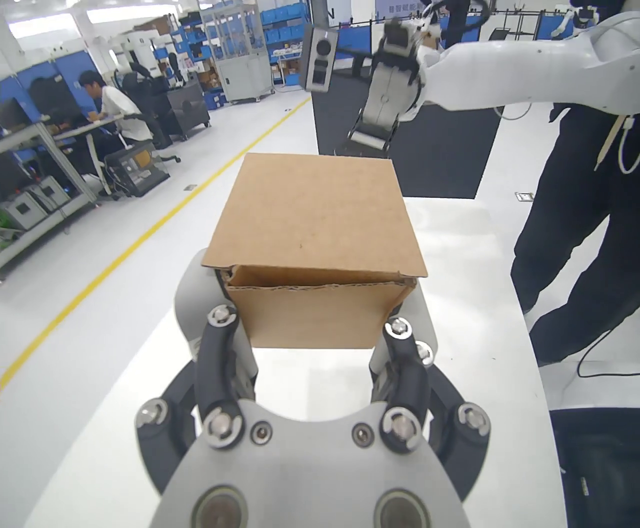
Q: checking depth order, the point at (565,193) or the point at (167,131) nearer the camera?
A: point at (565,193)
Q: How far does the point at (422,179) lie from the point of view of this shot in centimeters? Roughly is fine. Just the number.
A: 110
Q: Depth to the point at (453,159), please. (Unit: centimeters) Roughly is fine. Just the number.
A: 100
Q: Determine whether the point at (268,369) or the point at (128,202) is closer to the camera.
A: point at (268,369)
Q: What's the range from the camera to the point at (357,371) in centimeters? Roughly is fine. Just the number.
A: 33
